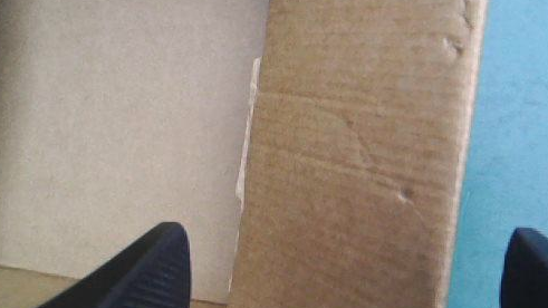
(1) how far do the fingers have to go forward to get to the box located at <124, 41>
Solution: 16.3 cm
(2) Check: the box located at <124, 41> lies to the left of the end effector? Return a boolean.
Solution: True
